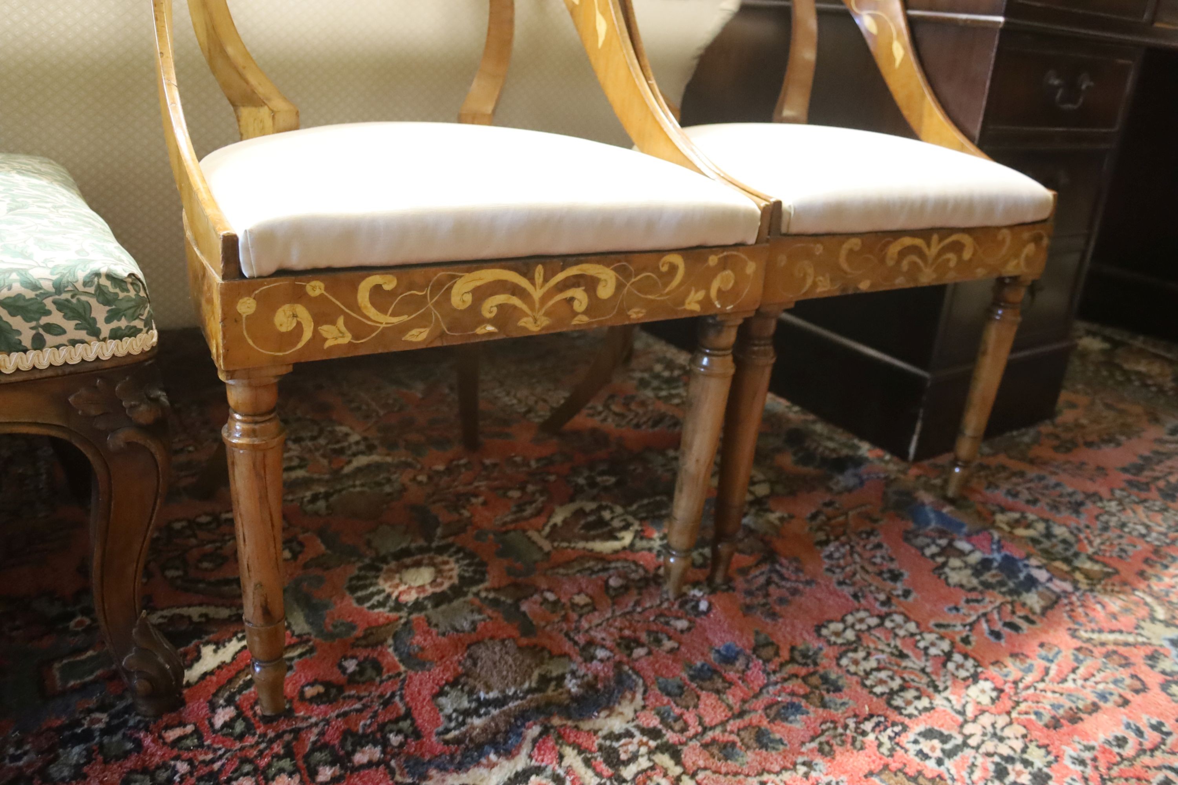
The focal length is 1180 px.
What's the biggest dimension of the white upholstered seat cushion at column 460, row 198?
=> About 48.9 centimeters
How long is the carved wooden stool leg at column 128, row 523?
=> About 31.0 centimeters
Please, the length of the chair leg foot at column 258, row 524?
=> About 30.4 centimeters
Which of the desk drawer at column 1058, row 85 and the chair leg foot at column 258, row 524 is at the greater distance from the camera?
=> The desk drawer
